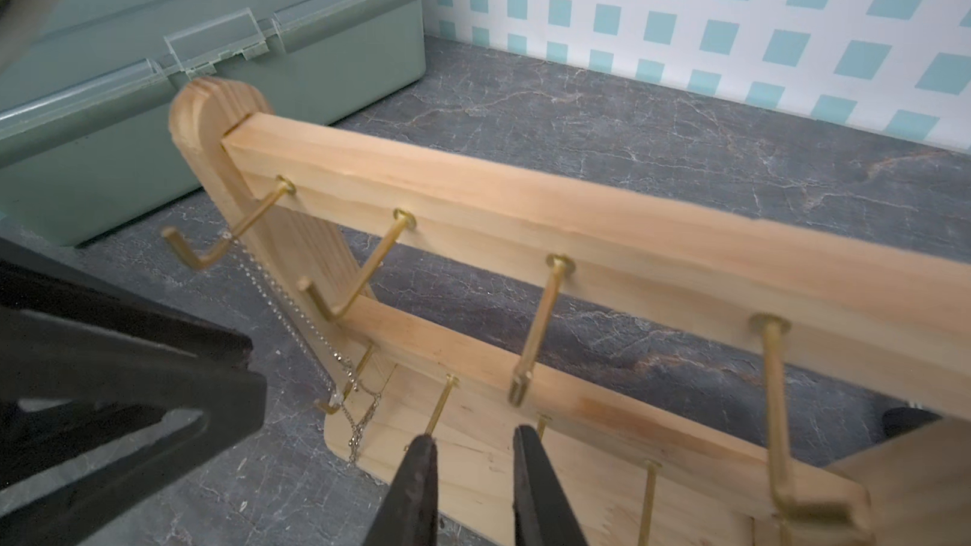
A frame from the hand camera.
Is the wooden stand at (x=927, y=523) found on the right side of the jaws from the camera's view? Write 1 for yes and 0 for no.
1
